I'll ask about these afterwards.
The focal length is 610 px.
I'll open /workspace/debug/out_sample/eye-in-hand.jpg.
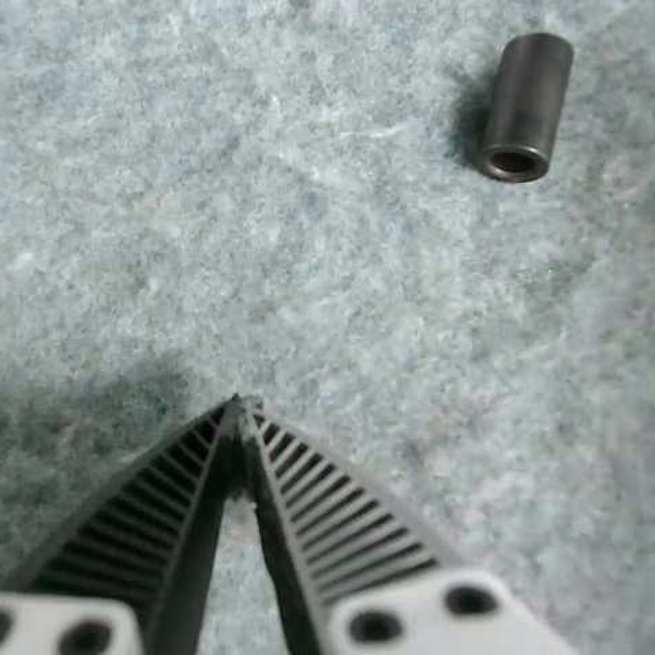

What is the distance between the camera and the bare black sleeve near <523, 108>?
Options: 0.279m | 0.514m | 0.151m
0.151m
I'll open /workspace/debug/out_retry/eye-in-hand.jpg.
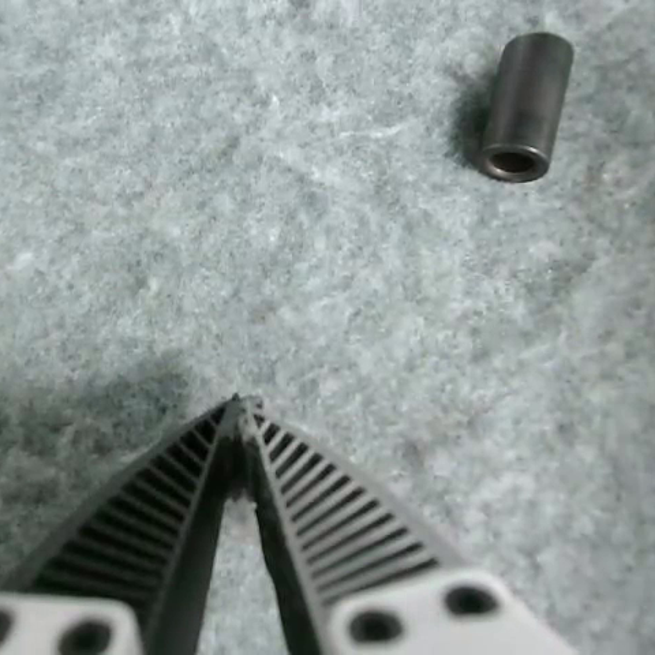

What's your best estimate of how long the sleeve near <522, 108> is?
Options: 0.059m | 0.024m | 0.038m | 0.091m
0.038m
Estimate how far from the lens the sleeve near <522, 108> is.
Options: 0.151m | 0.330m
0.151m
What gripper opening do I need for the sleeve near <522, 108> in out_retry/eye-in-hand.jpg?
0.017m
